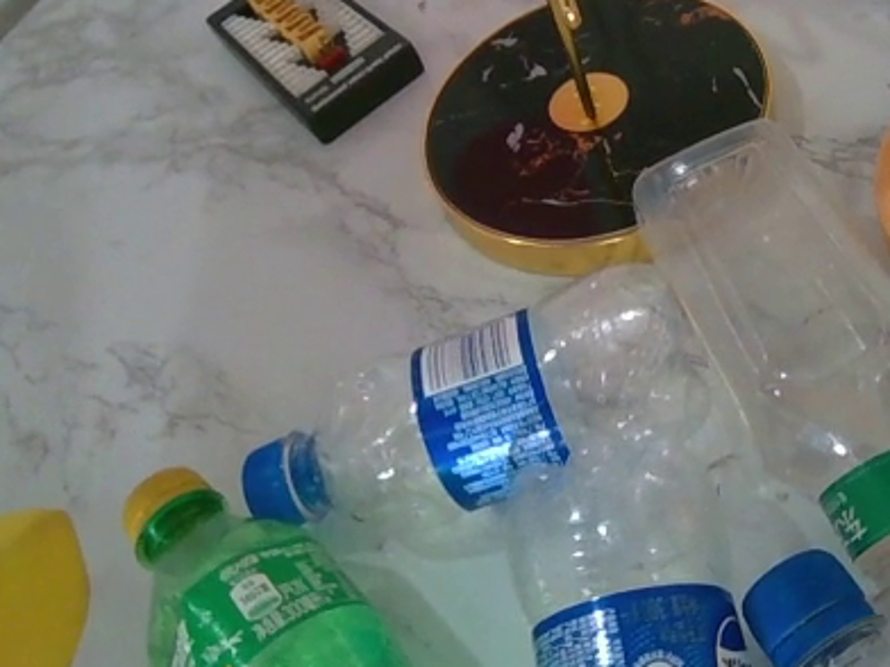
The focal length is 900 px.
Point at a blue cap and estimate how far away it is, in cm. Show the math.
Location: (282, 482)
Endpoints: (243, 491), (320, 472)
Size in pixels = √((320 − 243)² + (491 − 472)²) = 79 px
True size ≈ 2.7 cm
Distance from the camera = focal length × true size / size in pixels = 900 × 2.7 / 79 = 30.8 cm
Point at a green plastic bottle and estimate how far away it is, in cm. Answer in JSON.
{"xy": [273, 659], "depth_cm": 23.5}
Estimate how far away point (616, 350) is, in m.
0.273
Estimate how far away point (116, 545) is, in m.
0.343
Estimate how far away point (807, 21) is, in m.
0.408
